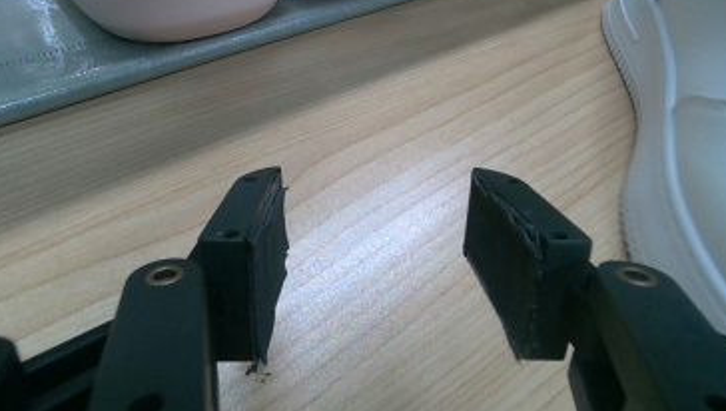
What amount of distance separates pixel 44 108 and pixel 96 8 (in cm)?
4.5

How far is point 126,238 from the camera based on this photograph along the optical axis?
0.461 ft

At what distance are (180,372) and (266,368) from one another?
80 millimetres

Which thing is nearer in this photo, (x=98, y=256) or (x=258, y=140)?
(x=98, y=256)

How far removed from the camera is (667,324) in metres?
0.06

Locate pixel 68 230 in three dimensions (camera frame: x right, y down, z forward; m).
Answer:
(-0.097, 0.008, 0.138)

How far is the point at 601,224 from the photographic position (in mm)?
188

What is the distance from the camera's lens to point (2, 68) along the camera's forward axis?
16.1 cm

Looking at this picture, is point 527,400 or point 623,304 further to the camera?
point 527,400

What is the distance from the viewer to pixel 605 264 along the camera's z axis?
0.08 metres

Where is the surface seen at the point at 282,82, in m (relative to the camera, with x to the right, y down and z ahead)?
(-0.037, -0.055, 0.194)

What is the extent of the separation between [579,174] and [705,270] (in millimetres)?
60

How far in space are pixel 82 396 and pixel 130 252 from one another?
0.278 ft

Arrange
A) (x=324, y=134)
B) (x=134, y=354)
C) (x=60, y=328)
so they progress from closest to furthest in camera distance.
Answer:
(x=134, y=354), (x=60, y=328), (x=324, y=134)

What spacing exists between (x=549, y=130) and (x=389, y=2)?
0.11 m

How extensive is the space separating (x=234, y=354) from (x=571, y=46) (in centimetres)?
26.0

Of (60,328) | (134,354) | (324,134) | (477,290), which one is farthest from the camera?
(324,134)

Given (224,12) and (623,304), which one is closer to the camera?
(623,304)

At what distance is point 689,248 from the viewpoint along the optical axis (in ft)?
0.55

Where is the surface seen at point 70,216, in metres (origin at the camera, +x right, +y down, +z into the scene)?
(-0.098, 0.004, 0.140)

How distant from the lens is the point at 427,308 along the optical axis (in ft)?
0.49

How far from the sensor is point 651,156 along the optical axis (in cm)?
20.1

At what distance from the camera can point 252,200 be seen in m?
0.09
